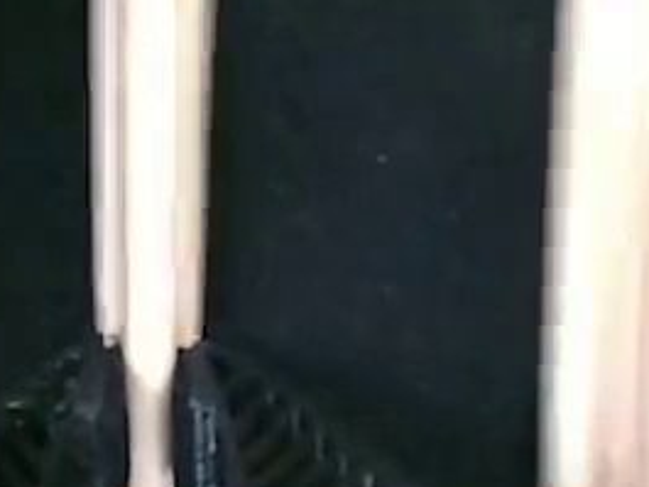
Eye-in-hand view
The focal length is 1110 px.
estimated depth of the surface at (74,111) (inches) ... 4.6
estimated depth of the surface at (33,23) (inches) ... 4.5
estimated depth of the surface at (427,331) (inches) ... 5.0
